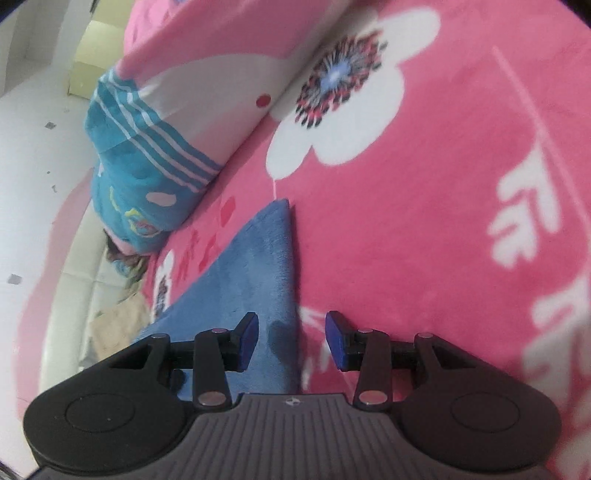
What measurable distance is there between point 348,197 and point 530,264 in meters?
0.124

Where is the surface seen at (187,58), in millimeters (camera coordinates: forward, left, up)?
(226, 116, 211)

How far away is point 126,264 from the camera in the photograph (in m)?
1.106

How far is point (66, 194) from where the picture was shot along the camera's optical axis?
1.187m

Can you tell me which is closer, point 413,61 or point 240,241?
point 413,61

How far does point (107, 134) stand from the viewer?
1.051ft

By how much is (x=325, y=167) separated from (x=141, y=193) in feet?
1.218

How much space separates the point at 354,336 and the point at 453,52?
19.0cm

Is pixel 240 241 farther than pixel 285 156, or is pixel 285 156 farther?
pixel 285 156

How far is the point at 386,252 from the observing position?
140mm

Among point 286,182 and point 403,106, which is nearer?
point 403,106

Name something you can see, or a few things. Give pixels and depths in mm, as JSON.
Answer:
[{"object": "jeans", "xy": [259, 281], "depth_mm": 211}, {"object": "bedspread", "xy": [425, 240], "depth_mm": 121}]

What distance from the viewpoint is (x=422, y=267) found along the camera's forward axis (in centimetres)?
11.8

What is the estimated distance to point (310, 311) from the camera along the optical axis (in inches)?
6.91

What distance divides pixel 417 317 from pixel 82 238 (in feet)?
4.959

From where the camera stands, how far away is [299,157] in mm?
256

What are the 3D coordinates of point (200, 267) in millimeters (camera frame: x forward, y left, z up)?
(413, 146, -20)

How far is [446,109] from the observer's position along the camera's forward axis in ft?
0.412
